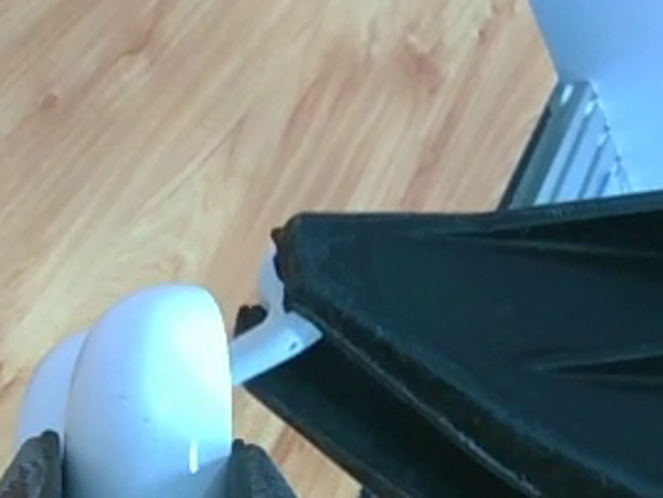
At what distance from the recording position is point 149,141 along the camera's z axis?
44.5cm

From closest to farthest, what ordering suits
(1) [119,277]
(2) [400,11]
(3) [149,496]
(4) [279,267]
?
(3) [149,496], (4) [279,267], (1) [119,277], (2) [400,11]

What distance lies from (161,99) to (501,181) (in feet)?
1.047

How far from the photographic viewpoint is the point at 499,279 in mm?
160

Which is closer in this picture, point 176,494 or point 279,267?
point 176,494

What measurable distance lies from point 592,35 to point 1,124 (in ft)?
1.776

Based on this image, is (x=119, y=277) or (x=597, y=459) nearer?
(x=597, y=459)

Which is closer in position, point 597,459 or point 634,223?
point 597,459

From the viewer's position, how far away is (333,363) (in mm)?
158

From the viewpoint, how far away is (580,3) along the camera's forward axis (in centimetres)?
80.2

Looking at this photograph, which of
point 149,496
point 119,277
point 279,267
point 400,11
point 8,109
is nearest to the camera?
point 149,496

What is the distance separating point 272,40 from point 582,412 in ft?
1.309

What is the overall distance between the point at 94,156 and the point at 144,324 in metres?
0.294

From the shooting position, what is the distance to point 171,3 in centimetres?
46.6

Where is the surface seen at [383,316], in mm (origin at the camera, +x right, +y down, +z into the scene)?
(7, 10, 151)

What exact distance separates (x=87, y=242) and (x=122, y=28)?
0.093m

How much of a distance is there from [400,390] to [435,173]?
50.1 cm

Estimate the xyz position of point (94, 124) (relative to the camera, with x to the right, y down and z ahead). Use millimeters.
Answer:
(-94, -49, 420)

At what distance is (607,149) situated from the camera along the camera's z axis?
0.867 m

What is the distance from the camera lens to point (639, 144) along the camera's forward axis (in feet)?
2.845

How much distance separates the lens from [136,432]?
0.130 m

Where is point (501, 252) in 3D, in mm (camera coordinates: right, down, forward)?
(24, 1, 163)

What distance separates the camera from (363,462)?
0.527ft
